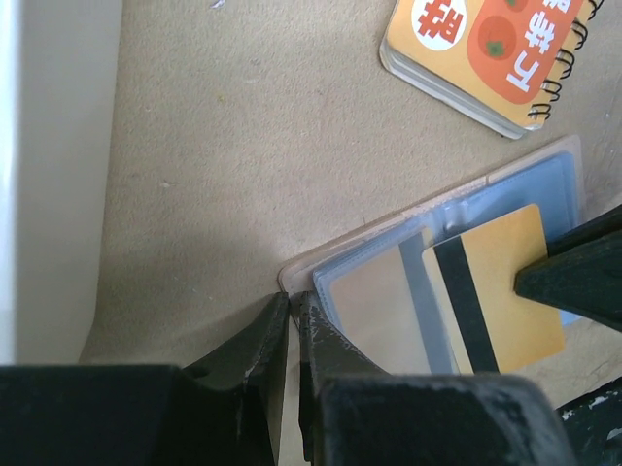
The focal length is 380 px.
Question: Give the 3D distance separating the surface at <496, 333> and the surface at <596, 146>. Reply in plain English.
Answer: 4.3 inches or so.

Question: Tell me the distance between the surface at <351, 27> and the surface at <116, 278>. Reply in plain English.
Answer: Close to 4.7 inches.

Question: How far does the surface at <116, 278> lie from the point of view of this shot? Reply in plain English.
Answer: That's 5.0 inches.

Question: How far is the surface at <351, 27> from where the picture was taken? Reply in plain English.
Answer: Around 5.3 inches.

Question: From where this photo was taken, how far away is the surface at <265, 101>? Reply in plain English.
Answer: Close to 5.1 inches.

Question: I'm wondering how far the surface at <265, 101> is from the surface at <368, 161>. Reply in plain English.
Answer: Looks like 1.8 inches.

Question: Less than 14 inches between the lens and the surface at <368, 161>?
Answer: Yes

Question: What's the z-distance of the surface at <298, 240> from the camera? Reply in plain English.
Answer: I'd say 5.8 inches.

